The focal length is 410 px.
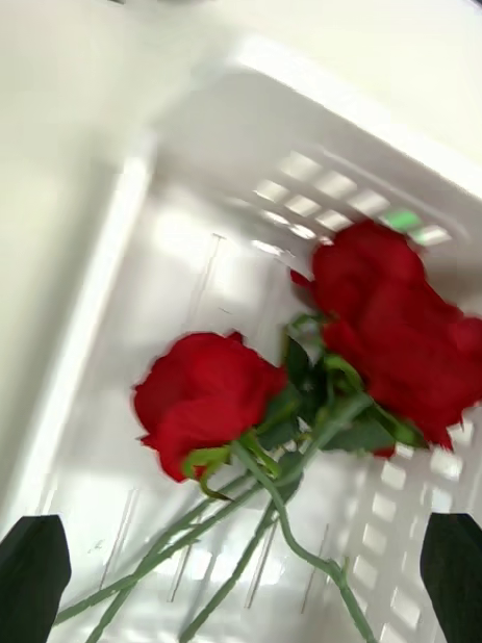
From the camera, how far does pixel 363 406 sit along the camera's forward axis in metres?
0.224

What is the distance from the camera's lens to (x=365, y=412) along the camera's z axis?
0.743 ft

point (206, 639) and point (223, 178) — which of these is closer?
point (223, 178)

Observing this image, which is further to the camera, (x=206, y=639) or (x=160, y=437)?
(x=206, y=639)

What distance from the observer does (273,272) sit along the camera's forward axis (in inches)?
11.54

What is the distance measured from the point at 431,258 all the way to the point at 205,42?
216mm

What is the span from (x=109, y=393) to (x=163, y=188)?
137 mm

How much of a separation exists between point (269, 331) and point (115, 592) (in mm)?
199

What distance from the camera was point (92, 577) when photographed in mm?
258

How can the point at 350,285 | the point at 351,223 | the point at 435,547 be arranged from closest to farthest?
the point at 435,547 < the point at 350,285 < the point at 351,223

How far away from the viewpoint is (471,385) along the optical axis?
0.187 meters

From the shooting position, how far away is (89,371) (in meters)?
0.253

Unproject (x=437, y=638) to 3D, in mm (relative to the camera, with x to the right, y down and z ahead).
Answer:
(121, 196, 250)

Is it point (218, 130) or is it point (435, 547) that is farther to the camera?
point (218, 130)

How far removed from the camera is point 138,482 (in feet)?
0.874

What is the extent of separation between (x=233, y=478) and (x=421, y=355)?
162mm

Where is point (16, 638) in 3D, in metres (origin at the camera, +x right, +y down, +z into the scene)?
(-0.043, 0.061, 0.076)

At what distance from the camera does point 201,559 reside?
28.2 centimetres

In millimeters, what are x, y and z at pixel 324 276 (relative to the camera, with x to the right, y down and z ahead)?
(53, -29, 264)

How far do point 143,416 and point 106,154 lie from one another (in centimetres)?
16.8

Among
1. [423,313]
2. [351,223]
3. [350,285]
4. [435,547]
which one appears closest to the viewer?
[435,547]

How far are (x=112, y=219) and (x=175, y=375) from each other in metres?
0.094

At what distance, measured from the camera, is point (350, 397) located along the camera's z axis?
22.8 centimetres
